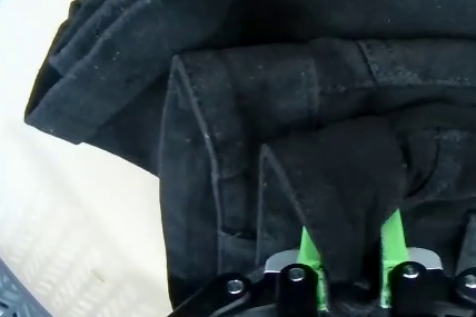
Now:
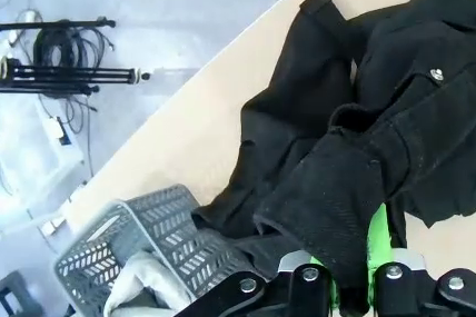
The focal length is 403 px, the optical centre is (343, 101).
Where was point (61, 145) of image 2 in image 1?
out of view
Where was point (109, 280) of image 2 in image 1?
out of view
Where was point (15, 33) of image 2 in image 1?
out of view
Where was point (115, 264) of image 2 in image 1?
out of view
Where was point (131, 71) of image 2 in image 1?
hidden
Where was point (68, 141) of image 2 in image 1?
out of view
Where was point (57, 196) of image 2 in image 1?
out of view
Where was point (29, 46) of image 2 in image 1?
out of view
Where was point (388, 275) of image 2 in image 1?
on the gripper
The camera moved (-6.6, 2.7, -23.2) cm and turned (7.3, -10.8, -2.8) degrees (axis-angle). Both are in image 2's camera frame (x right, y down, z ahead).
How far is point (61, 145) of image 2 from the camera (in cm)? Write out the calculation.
In image 1: out of view, so can't triangulate
Depth by eye ≈ 145.9 cm
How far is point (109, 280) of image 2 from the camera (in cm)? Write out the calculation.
In image 1: out of view, so can't triangulate
Depth by eye ≈ 49.1 cm
